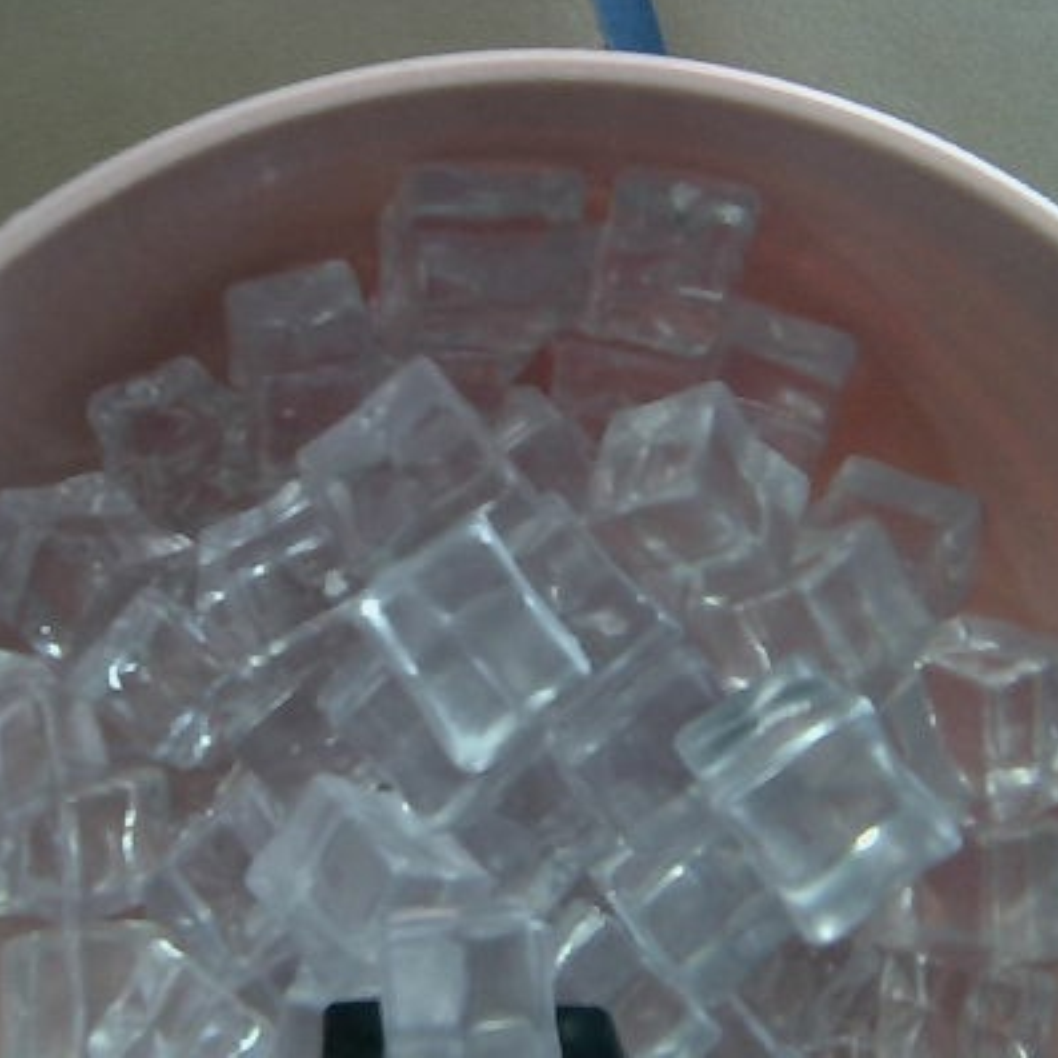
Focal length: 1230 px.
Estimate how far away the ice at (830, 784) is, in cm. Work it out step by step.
Actual size ≈ 2.2 cm
Edges: (747, 842), (885, 747)
Size in pixels = √((885 - 747)² + (842 - 747)²) = 168 px
Distance = focal length × actual size / size in pixels = 1230 × 2.2 / 168 = 16.1 cm
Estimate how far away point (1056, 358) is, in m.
0.15
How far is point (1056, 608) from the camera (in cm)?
18.2
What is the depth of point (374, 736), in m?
0.18
